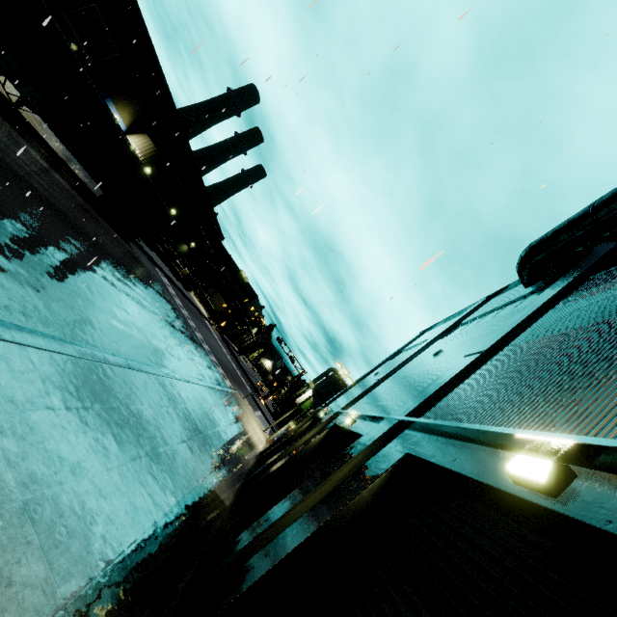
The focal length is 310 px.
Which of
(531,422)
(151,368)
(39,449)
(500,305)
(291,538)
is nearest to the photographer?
(531,422)

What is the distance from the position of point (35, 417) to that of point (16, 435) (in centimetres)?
51

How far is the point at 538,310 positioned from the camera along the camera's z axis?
7.23 m

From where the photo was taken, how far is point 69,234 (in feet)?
40.0

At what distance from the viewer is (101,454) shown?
5.50 meters

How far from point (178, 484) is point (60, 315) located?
5.10 meters

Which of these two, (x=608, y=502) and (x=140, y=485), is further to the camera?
(x=140, y=485)

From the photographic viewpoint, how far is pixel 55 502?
405 cm

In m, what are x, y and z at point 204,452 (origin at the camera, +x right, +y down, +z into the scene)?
(-3.56, 4.96, 10.61)

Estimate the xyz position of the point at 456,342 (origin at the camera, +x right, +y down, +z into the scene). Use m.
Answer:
(5.47, 1.26, 11.40)

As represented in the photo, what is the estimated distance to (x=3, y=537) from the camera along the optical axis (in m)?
3.23

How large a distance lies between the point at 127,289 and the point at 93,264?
115 inches

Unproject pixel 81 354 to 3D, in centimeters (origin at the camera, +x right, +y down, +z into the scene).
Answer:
(-506, 102, 688)

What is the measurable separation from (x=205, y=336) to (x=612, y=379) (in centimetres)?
3579

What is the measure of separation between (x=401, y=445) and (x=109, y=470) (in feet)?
17.1

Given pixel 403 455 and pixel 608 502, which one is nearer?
pixel 608 502

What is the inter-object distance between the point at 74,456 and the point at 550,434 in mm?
6321

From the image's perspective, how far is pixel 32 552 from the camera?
3404 millimetres

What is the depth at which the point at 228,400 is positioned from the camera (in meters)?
21.5

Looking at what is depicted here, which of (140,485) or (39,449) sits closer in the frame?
(39,449)

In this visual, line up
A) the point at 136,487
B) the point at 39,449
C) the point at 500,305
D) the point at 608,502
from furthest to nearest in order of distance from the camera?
1. the point at 500,305
2. the point at 136,487
3. the point at 39,449
4. the point at 608,502

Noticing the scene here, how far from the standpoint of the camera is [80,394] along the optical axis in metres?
5.98

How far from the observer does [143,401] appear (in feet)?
27.7
